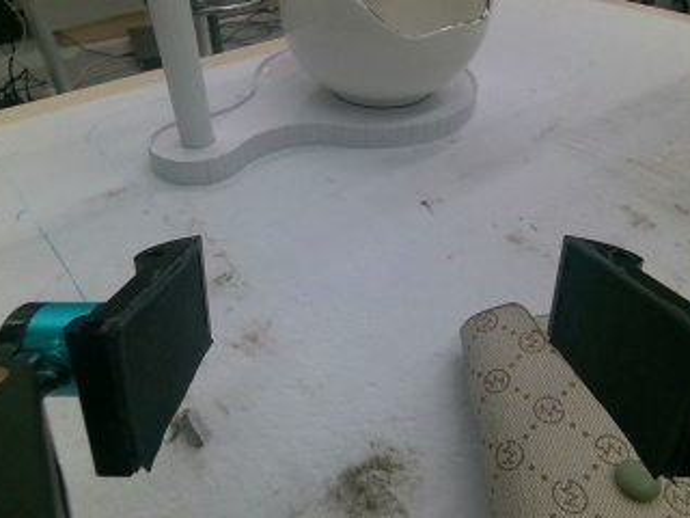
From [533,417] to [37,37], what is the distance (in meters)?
1.823

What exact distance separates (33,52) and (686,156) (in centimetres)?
204.6

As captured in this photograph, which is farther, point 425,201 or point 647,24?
point 647,24

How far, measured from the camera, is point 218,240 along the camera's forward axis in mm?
236

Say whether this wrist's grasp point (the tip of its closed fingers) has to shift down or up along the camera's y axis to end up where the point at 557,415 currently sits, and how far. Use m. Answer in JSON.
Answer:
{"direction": "down", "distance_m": 0.039}

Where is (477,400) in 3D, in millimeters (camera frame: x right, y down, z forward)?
(44, 47, 156)

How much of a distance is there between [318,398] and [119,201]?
166mm

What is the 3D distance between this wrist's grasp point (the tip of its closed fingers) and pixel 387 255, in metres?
0.119

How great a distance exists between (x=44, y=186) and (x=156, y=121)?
0.091m

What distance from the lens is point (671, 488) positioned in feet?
0.399

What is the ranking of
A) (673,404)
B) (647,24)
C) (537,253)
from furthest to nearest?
1. (647,24)
2. (537,253)
3. (673,404)

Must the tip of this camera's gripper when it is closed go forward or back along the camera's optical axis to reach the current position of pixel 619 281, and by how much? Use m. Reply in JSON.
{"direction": "back", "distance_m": 0.030}

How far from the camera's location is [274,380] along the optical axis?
17.7cm

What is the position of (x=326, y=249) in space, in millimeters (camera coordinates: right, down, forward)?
(-9, -5, 234)

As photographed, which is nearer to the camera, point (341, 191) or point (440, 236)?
point (440, 236)

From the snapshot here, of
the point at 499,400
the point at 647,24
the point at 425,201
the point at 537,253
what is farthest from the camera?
the point at 647,24

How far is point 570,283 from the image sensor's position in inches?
3.90

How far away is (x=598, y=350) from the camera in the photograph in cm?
9.0

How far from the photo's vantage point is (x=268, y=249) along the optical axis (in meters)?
0.233

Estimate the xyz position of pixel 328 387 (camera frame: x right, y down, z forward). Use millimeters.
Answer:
(-6, 48, 176)

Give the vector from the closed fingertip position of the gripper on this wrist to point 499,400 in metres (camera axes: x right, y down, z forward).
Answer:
(0.041, 0.037, 0.035)

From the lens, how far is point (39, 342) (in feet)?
0.248

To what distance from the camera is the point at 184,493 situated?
146 millimetres

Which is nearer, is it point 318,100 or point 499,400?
point 499,400

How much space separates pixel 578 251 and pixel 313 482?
10.8cm

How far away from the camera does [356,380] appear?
179 millimetres

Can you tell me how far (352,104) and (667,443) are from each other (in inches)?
11.34
